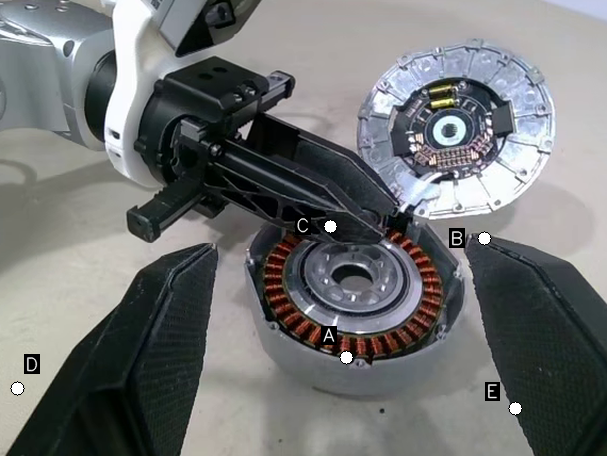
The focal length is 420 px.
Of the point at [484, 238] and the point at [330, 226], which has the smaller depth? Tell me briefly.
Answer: The point at [484, 238] sits closer.
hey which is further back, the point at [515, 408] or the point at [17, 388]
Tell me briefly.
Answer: The point at [17, 388] is the farther one.
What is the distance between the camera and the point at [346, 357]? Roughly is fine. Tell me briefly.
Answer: About 15 cm.
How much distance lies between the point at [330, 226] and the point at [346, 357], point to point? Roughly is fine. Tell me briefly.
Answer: It's about 5 cm.
